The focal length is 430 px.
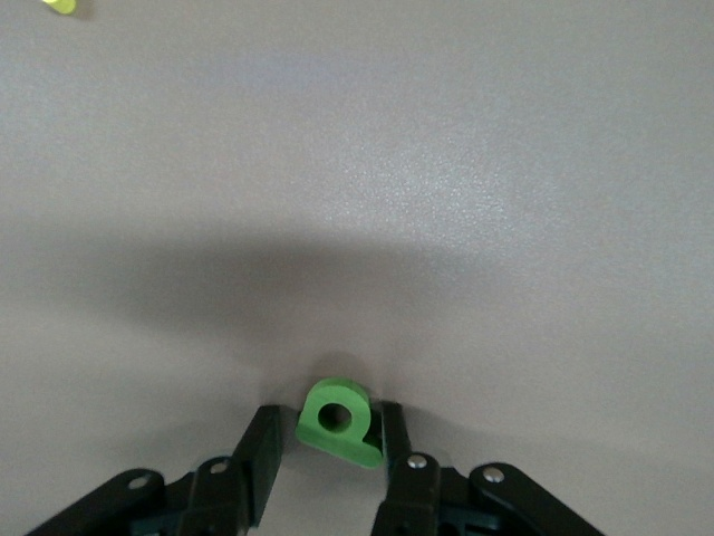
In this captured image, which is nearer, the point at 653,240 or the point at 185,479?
the point at 185,479

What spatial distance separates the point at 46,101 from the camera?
5.67 inches

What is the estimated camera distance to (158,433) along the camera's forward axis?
0.154m

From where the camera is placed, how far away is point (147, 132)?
0.145 meters

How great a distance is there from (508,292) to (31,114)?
174 millimetres

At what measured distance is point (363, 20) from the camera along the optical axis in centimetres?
14.3

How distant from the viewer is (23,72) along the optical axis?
143 millimetres

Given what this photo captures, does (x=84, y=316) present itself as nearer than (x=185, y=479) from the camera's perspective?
No

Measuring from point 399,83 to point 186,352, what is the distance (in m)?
0.119

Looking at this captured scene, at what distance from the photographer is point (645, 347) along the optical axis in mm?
154

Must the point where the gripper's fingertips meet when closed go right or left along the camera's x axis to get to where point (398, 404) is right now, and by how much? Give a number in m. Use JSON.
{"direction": "right", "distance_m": 0.025}

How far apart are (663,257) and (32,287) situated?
0.221m

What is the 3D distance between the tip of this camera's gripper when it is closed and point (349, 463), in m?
0.015

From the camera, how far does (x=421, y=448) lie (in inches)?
6.14

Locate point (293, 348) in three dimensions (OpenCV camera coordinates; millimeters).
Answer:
(-23, 28, 152)

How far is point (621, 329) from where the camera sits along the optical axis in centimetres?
15.3

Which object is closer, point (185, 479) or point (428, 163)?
point (185, 479)

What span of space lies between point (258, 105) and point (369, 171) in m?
0.044

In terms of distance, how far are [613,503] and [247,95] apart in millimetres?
197

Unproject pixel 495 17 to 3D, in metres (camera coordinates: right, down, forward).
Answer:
(0.046, -0.085, 0.143)

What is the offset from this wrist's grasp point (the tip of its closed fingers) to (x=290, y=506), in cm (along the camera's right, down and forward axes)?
(-1.4, 2.7, -0.6)

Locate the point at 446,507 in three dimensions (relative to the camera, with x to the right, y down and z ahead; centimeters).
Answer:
(2.1, 5.8, 10.5)

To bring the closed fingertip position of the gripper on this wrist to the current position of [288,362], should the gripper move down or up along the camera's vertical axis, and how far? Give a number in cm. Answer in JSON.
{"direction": "up", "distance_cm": 2.7}

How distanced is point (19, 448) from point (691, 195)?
255 millimetres

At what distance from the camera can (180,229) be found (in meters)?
0.148
